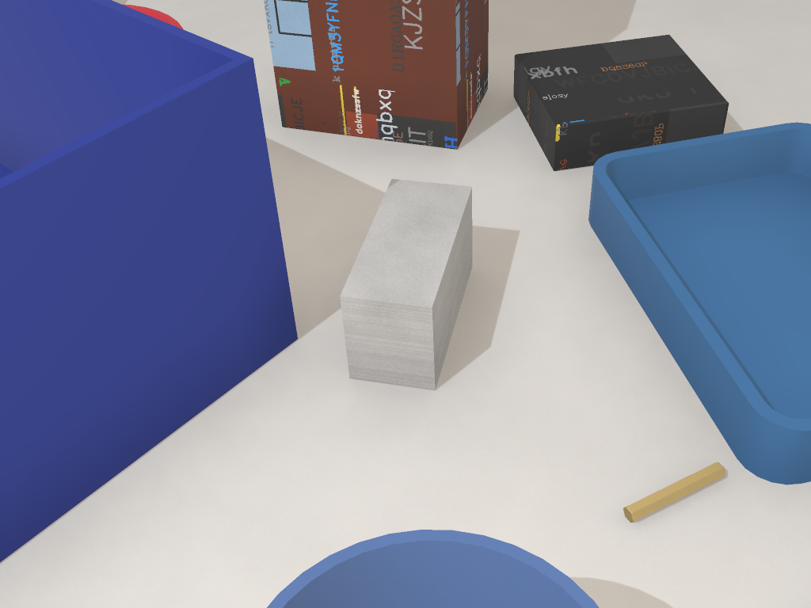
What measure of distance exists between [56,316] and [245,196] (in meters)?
0.075

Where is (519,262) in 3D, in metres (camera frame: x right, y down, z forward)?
(0.048, -0.018, 0.419)

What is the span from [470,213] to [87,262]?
0.158 meters

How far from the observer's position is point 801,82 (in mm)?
521

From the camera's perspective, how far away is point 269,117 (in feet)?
1.703

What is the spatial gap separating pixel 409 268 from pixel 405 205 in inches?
1.54

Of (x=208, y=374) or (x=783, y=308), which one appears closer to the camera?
(x=208, y=374)

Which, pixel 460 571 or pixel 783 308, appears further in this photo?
pixel 783 308

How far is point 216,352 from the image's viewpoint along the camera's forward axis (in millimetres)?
355

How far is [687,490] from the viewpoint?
32.1cm

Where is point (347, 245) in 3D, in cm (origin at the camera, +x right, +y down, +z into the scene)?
(-2.5, -2.6, 43.3)

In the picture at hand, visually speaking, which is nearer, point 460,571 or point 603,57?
point 460,571

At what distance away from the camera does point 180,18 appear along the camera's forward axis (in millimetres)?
615

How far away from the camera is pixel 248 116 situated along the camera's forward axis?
1.048 ft

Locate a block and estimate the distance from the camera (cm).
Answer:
[409,284], 34.8 cm

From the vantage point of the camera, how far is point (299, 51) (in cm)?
47.7

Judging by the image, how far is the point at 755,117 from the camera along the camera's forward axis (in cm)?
49.7

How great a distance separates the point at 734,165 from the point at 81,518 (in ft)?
1.016
